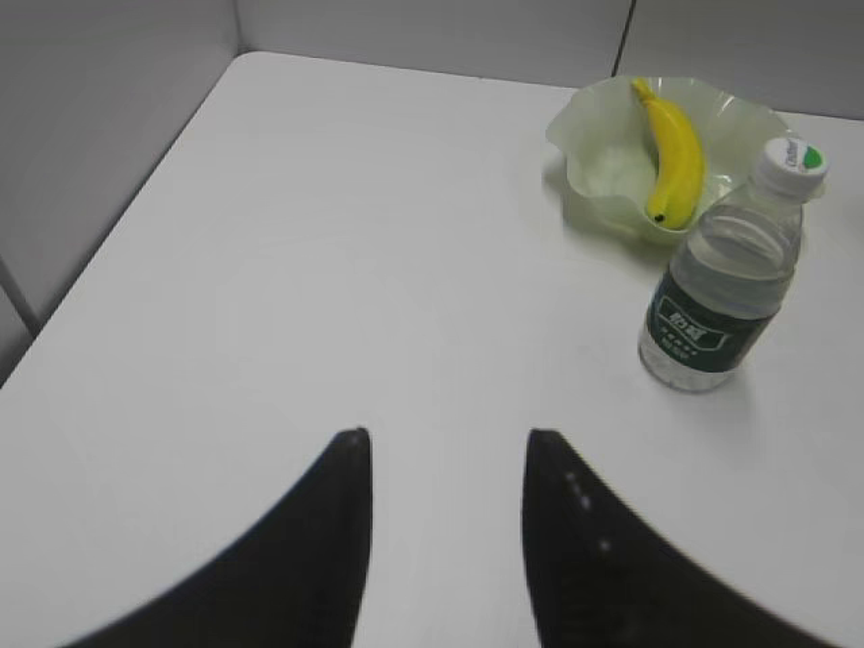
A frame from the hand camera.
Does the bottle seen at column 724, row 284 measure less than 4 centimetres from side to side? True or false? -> false
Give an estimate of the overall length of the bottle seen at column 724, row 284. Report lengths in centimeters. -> 16.7
